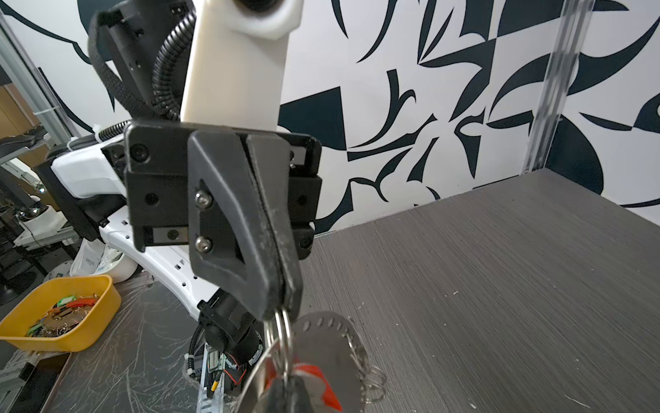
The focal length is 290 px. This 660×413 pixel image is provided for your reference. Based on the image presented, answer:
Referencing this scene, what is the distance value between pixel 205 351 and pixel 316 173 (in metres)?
0.443

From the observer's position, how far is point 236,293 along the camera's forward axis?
10.3 centimetres

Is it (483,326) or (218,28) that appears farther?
(483,326)

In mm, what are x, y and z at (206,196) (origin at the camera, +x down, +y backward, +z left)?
(-4, -118, 55)

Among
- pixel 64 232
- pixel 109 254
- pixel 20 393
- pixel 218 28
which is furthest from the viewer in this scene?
pixel 64 232

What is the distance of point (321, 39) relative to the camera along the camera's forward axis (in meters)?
0.571

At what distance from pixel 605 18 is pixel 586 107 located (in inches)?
5.81

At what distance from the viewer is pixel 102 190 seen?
32.6 centimetres

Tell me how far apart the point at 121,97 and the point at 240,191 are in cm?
15.4

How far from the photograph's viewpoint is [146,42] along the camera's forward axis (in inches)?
6.50

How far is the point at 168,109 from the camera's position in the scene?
0.565 ft

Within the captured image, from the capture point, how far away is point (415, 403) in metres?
0.397

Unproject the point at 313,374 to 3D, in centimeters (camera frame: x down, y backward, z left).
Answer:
(5.7, -9.9, 0.7)

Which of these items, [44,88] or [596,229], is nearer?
[44,88]

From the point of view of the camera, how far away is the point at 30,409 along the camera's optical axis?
0.417 m

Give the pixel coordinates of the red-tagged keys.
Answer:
(321, 387)

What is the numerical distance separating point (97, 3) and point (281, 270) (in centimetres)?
61.2

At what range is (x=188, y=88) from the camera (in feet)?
0.420
